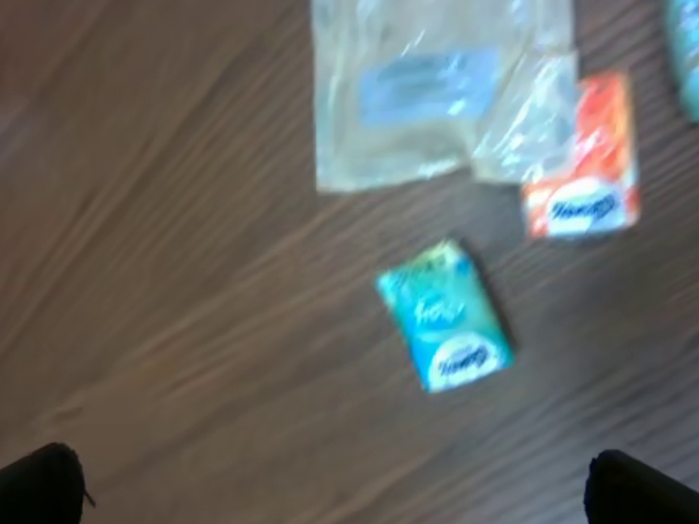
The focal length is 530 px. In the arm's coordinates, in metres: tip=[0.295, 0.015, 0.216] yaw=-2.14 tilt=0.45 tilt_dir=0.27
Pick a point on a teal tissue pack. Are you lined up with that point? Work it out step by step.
Teal tissue pack: pixel (433, 292)
Going straight down, the gripper lands at: (465, 303)
Gap right in the image ≈ -0.016 m
Gap up in the image ≈ 0.005 m
Image right, in the arm's axes = (cos(yaw), sin(yaw)) = (cos(-2.14), sin(-2.14)) = (-0.539, -0.842)
Image up, in the arm's axes = (-sin(yaw), cos(yaw)) = (0.842, -0.539)
Move = gap right × image right + gap up × image up = -0.016 × (-0.539, -0.842) + 0.005 × (0.842, -0.539) = (0.013, 0.011) m
Goal = tip + move = (0.295, 0.015) + (0.013, 0.011) = (0.308, 0.026) m
Distance to move = √(0.013² + 0.011²) = 0.017 m
Lined up (within 0.02 m)? 0.017 < 0.02, so yes
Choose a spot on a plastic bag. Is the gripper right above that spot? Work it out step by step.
Plastic bag: pixel (445, 98)
Going straight down, the gripper lands at: (465, 303)
Gap right in the image ≈ -0.014 m
Gap up in the image ≈ 0.105 m
Image right, in the arm's axes = (cos(yaw), sin(yaw)) = (cos(-2.14), sin(-2.14)) = (-0.539, -0.842)
Image up, in the arm's axes = (-sin(yaw), cos(yaw)) = (0.842, -0.539)
Move = gap right × image right + gap up × image up = -0.014 × (-0.539, -0.842) + 0.105 × (0.842, -0.539) = (0.096, -0.045) m
Goal = tip + move = (0.295, 0.015) + (0.096, -0.045) = (0.391, -0.030) m
Distance to move = √(0.096² + (-0.045)²) = 0.106 m
Lined up (within 0.02 m)? 0.106 ≥ 0.02, so no
